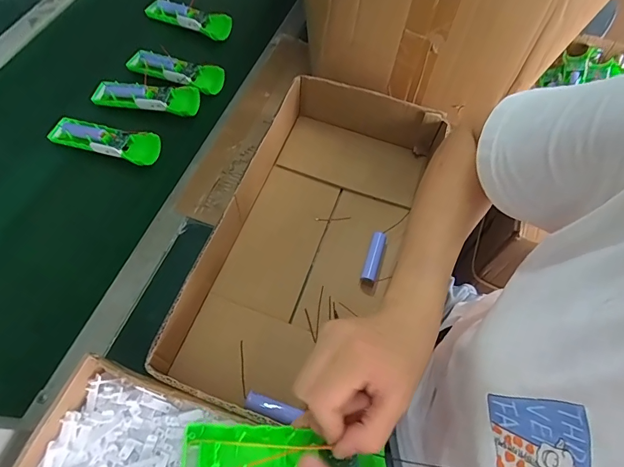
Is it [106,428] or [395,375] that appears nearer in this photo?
[395,375]

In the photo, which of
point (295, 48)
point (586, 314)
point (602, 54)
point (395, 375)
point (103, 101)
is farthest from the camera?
point (602, 54)

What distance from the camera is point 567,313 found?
24.7 centimetres

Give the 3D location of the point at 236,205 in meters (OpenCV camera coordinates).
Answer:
(-0.086, -0.031, 0.454)

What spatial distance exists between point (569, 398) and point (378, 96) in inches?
15.76

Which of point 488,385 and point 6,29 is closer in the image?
point 488,385

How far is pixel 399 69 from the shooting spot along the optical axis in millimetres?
541

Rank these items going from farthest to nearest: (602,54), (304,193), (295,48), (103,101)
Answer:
(602,54) → (295,48) → (103,101) → (304,193)

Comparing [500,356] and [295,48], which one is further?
[295,48]

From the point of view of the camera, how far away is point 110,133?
556 mm

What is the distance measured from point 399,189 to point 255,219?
0.201m

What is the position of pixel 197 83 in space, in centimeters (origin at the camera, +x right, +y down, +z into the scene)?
(-17.9, -23.4, 62.8)

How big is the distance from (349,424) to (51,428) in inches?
10.48

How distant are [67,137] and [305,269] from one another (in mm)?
384

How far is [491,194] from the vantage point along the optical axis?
1.092 ft

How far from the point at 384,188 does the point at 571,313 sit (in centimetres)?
33.0

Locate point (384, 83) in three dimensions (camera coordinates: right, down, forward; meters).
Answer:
(0.100, -0.208, 0.557)

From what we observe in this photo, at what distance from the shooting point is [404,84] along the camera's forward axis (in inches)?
21.90

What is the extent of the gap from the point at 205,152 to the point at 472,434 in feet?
1.514

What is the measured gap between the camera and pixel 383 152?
0.582m

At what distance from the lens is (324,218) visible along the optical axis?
53.2cm

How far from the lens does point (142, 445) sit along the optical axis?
39.2cm

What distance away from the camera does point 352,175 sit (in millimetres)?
552
